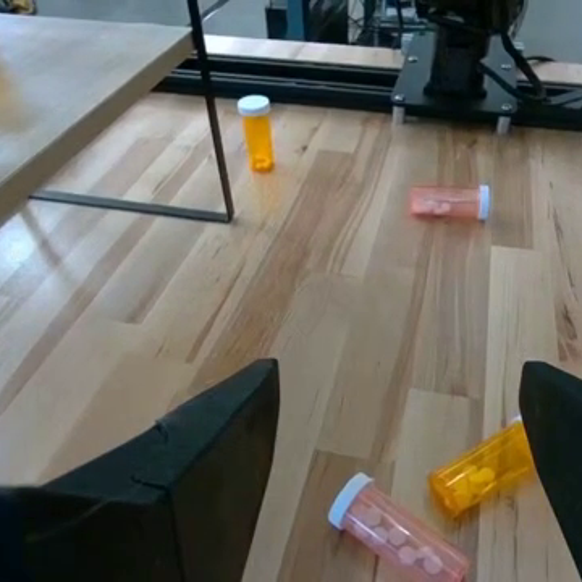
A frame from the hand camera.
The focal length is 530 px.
forward fingertip travel left to the pink bottle at pixel (461, 202) = 33.3 centimetres
tool tip to the white cap at pixel (361, 479) along axis = 10.4 centimetres
the white cap at pixel (361, 479) vert. offset from the gripper's centerline, wrist cam = 10.9 centimetres down
the pink bottle at pixel (461, 202) side relative to gripper (left/right) = right
the white cap at pixel (361, 479) horizontal side vs hand = left
